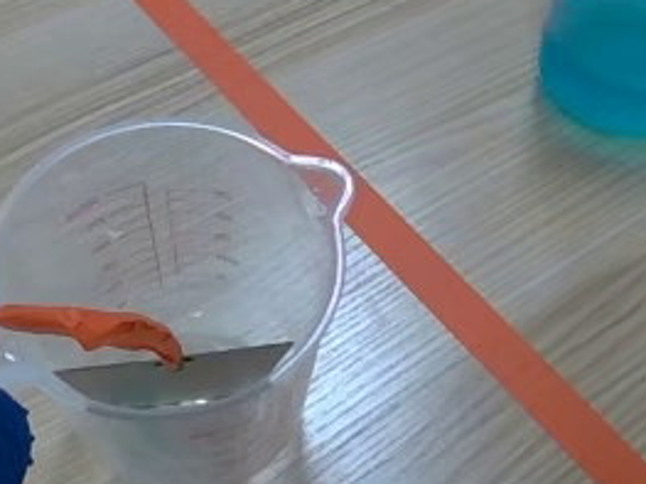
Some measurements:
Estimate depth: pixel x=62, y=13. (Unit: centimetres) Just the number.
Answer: 45.0
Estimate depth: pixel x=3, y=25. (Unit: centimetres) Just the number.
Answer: 44.4
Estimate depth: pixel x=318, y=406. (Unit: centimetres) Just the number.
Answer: 32.6
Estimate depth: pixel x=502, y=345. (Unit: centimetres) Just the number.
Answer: 34.5
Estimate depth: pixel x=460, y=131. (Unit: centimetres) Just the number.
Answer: 41.3
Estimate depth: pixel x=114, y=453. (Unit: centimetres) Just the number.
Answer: 29.4
